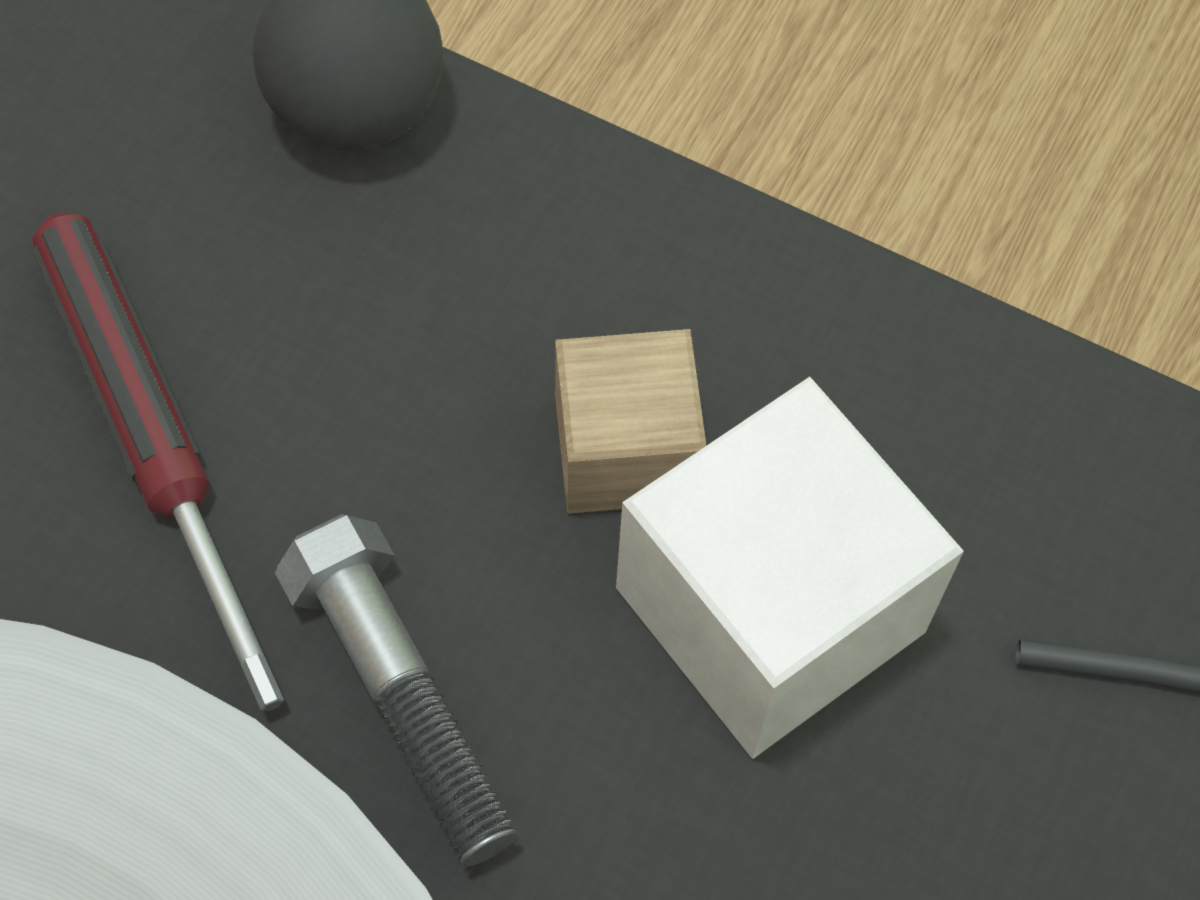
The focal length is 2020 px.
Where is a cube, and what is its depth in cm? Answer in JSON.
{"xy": [624, 413], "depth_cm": 38.1}
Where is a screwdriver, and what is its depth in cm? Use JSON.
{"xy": [141, 412], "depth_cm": 39.4}
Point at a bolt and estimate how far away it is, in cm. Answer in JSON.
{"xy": [396, 677], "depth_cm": 36.9}
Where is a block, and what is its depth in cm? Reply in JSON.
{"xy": [782, 565], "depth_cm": 35.1}
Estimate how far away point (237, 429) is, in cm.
40.7
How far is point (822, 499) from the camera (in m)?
0.36
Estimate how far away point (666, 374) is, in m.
0.39
